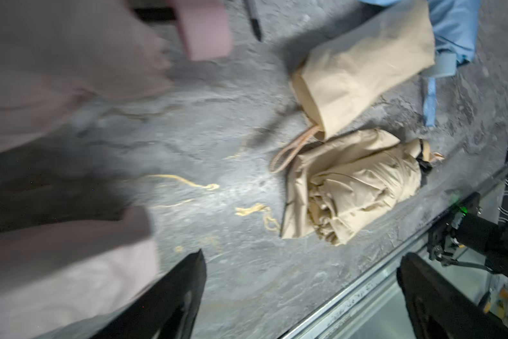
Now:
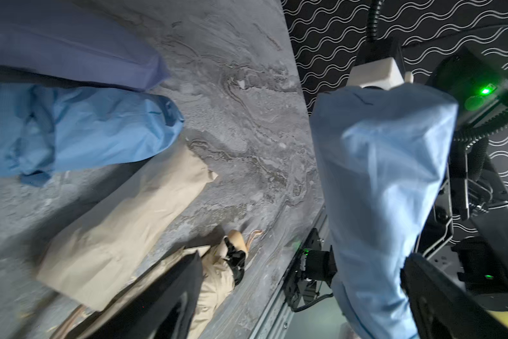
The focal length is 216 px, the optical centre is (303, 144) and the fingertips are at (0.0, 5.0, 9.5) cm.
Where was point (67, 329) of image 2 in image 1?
[302, 141]
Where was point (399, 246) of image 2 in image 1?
out of view
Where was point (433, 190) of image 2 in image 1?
out of view
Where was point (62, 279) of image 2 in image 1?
[317, 87]
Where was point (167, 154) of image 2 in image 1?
[408, 5]
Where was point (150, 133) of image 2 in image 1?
out of view
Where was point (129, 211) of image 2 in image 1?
[370, 50]
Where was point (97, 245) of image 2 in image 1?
[343, 71]
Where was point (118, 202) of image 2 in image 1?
[361, 37]
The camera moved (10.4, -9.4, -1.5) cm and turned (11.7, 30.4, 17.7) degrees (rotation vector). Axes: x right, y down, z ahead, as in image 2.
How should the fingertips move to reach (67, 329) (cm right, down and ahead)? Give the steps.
Match in image 1: (302, 141)
Lens distortion: small, but non-square pixels can throw off triangulation
Estimated depth ≈ 17.7 cm
Right of the camera ≈ -19.4 cm
Down from the camera ≈ 14.2 cm
Offset = (right, down, depth) − fingertips = (-19.4, 14.2, 17.7) − (0.0, 5.0, 9.5) = (-19.4, 9.2, 8.2) cm
Between the fingers? no
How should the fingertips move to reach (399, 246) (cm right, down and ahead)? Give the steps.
Match in image 1: out of view, so can't triangulate
Estimated depth ≈ 11.3 cm
Right of the camera ≈ 5.0 cm
Down from the camera ≈ 5.0 cm
Offset = (right, down, depth) − fingertips = (5.0, 5.0, 11.3) − (0.0, 5.0, 9.5) = (5.0, 0.0, 1.8) cm
Between the fingers? no
